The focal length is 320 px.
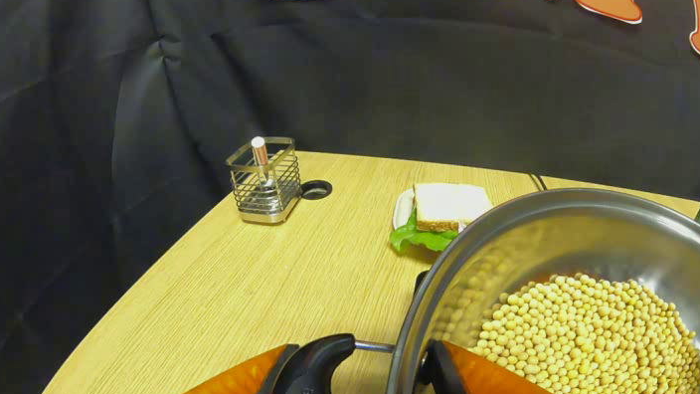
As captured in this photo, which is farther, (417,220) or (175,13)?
(175,13)

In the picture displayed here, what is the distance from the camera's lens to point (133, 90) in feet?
1.943

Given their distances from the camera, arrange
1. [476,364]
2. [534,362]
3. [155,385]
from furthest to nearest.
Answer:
1. [155,385]
2. [534,362]
3. [476,364]

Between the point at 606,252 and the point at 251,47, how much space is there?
69.9cm

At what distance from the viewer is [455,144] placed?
58.9cm

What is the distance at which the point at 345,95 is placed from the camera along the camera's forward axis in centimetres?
60.1

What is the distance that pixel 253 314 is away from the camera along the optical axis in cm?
32.1

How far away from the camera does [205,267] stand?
0.393 m

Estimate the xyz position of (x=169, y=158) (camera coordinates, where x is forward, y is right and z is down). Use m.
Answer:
(0.741, -0.476, -0.118)

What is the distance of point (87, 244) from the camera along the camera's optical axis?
57.9 cm

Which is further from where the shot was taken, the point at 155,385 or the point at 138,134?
the point at 138,134

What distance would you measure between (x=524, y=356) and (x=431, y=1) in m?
0.560

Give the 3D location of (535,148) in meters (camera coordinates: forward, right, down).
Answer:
(0.529, 0.353, -0.107)

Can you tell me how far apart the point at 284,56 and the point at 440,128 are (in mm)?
352

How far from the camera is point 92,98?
19.97 inches

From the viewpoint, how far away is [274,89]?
0.641 metres

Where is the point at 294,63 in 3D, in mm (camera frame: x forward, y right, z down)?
(585, -111, -307)

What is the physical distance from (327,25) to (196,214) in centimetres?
67.9

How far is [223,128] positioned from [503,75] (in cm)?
62.4

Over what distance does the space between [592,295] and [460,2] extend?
51.3cm

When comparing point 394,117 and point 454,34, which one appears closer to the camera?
point 454,34

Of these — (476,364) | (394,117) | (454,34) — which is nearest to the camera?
(476,364)

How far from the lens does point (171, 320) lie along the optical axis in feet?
1.008
